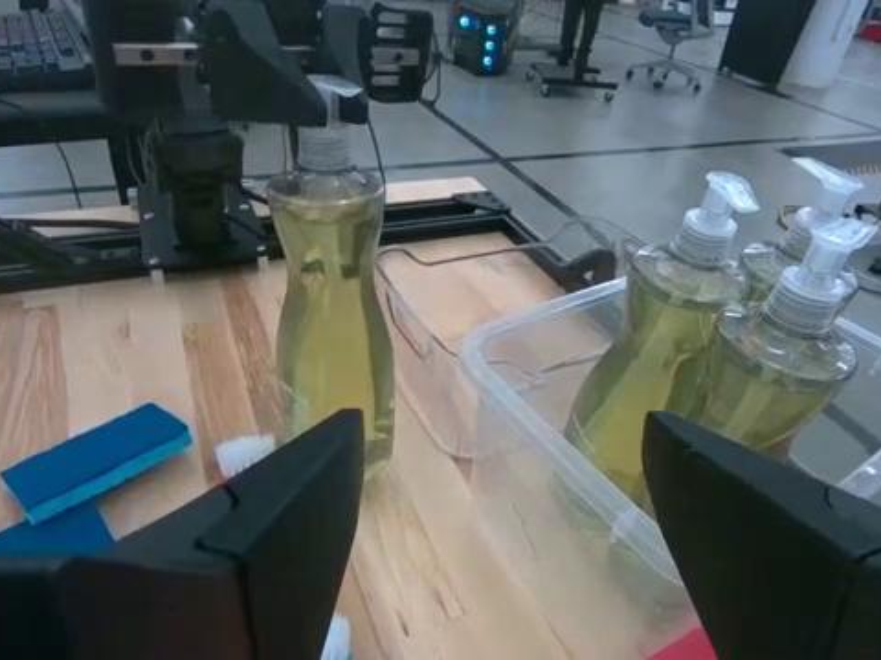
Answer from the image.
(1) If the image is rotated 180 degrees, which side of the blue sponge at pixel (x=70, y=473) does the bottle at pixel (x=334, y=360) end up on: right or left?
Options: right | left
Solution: left
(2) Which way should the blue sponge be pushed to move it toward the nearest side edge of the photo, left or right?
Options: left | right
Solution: left
